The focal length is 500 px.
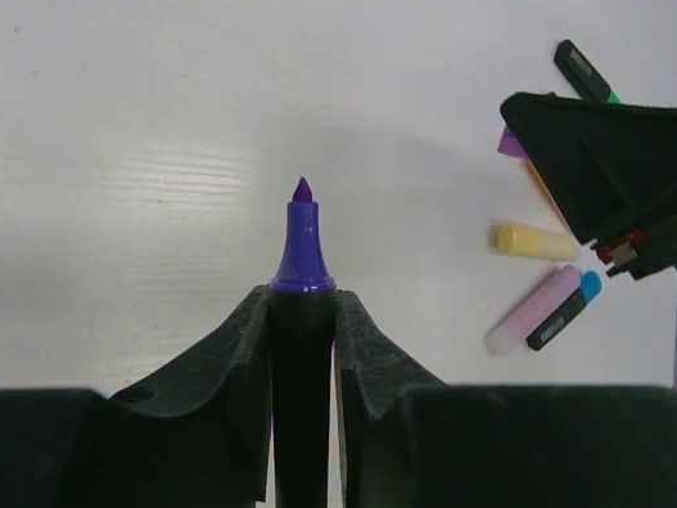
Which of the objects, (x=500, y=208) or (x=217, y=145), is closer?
(x=217, y=145)

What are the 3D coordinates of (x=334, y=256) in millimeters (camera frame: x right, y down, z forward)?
(-3, 1, 312)

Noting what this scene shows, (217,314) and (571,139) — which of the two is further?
(217,314)

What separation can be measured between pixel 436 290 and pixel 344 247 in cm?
9.0

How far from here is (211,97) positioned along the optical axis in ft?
0.851

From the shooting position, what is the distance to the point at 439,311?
1.221ft

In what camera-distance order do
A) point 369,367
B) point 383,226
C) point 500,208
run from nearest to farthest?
point 369,367, point 383,226, point 500,208

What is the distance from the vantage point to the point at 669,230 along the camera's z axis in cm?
20.0

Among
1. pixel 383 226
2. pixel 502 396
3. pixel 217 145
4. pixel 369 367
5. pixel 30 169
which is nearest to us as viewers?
pixel 502 396

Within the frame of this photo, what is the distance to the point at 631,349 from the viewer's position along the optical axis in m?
0.560

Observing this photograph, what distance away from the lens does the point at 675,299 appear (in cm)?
62.2

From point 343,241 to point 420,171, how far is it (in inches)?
3.25

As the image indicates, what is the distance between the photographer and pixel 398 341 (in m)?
0.349

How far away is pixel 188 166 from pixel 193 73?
1.87 inches

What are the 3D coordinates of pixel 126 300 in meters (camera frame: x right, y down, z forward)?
(-0.102, 0.022, 0.240)

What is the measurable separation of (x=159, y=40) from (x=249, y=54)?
49 millimetres

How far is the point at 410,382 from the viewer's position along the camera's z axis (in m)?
0.080

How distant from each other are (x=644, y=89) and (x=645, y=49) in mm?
43

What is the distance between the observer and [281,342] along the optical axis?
10.2 centimetres

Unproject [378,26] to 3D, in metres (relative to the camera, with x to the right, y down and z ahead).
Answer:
(0.026, -0.148, 0.323)

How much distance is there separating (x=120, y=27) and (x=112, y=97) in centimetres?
3.3

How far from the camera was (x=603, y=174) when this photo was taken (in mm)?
220
